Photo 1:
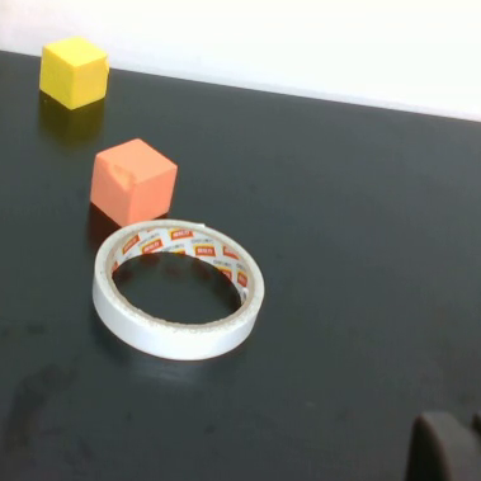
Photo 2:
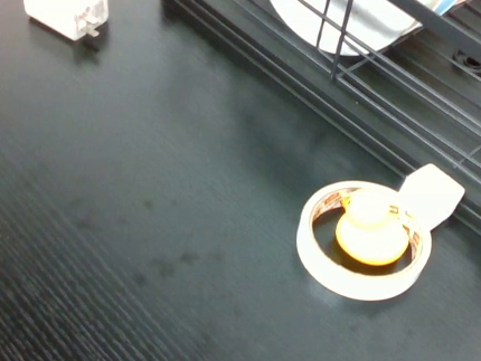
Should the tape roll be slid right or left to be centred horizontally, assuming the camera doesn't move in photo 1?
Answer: right
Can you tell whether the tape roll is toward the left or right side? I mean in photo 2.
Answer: right
